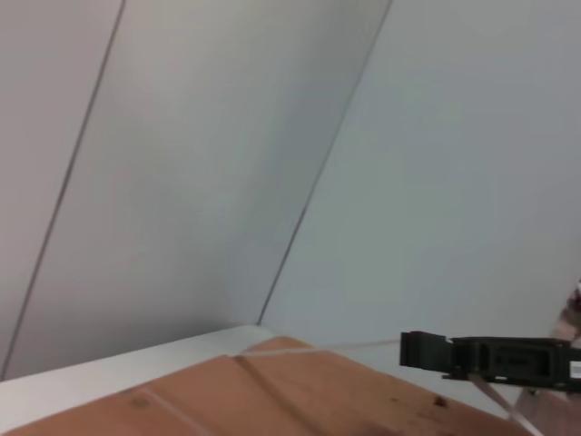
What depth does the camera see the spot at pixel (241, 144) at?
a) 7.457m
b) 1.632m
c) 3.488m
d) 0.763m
d
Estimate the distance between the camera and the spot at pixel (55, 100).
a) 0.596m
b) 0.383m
a
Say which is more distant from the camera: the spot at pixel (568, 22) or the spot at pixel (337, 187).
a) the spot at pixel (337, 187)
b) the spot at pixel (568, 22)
a
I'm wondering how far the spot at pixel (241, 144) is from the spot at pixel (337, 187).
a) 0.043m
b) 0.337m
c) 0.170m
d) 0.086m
c
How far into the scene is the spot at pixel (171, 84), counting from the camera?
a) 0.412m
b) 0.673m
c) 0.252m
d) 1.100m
b
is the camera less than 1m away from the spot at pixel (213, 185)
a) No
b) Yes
b
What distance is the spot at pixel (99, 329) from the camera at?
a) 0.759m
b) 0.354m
a
